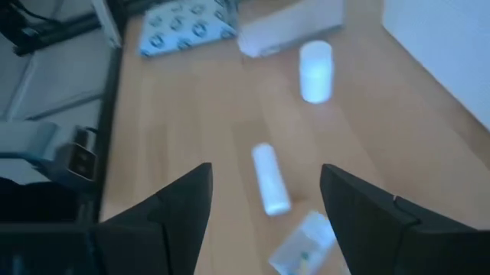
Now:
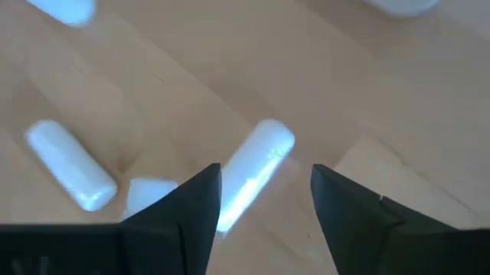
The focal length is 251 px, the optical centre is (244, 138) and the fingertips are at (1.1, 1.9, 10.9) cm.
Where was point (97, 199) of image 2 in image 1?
[276, 209]
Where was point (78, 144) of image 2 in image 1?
[277, 170]
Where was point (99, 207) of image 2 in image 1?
[273, 214]
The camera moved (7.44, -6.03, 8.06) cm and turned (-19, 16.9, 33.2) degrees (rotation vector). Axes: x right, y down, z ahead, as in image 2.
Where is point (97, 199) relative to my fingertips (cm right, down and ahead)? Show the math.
Match in image 1: (276, 209)
Lens distortion: small
With the camera's turn undone = (276, 209) rotated by (19, -16.9, -33.2) degrees = (214, 121)
Shift in x = 214 − 97 = 117 px
Pixels from centre = 214 − 244 = -30 px
Depth = (focal length × move right − pixels from centre × move ahead) ÷ shift = (251 × 7.44 − (-30) × 8.06) ÷ 117 = (1867.44 − (-241.8)) ÷ 117 = 2109.24 ÷ 117 = 18.0 cm
Right of the camera ≈ -10.7 cm
Down from the camera ≈ 4.5 cm
From the fingertips = (right, down, depth) − fingertips = (-10.7, 4.5, 18.0) − (1.1, 1.9, 10.9) = (-11.8, 2.6, 7.1) cm
Is that point where the fingertips would close? no
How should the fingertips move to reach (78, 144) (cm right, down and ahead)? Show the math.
Match in image 1: (277, 170)
Lens distortion: small
With the camera's turn undone = (277, 170) rotated by (19, -16.9, -33.2) degrees = (194, 88)
Shift in x = 194 − 78 = 116 px
Pixels from centre = 194 − 244 = -50 px
Depth = (focal length × move right − pixels from centre × move ahead) ÷ shift = (251 × 7.44 − (-50) × 8.06) ÷ 116 = (1867.44 − (-403)) ÷ 116 = 2270.44 ÷ 116 = 19.6 cm
Right of the camera ≈ -13.2 cm
Down from the camera ≈ 0.5 cm
From the fingertips = (right, down, depth) − fingertips = (-13.2, 0.5, 19.6) − (1.1, 1.9, 10.9) = (-14.3, -1.4, 8.7) cm
Is that point where the fingertips would close? no
